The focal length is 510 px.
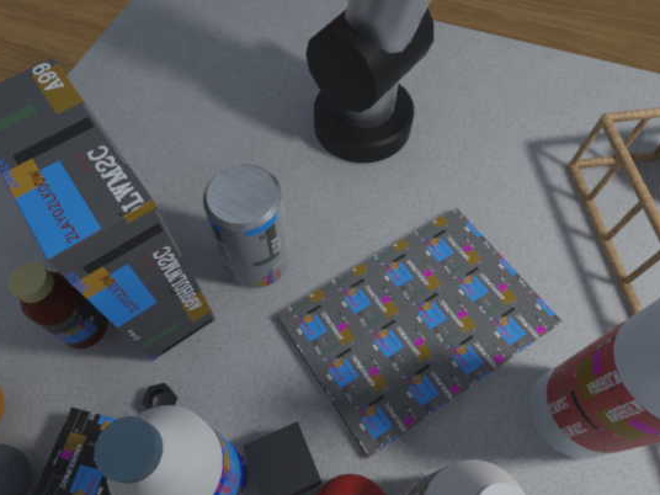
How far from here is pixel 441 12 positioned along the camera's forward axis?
5.568ft

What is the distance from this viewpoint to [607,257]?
52.8cm

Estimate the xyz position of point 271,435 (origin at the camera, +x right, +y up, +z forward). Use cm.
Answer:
(-4.7, -14.8, 40.2)

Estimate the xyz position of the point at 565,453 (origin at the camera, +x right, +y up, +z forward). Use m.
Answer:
(0.197, -0.173, 0.442)

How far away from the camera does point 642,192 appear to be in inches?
18.54

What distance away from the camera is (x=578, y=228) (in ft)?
1.807

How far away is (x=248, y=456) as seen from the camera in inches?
15.53

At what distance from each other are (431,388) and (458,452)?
0.184ft

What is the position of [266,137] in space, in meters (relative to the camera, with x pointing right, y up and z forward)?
(-0.076, 0.131, 0.605)

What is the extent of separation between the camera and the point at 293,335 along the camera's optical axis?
1.573 ft

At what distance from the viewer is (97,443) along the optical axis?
244 mm

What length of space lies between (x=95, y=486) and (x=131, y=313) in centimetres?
14.3

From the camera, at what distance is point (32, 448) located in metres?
0.437

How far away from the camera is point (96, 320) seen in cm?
46.7
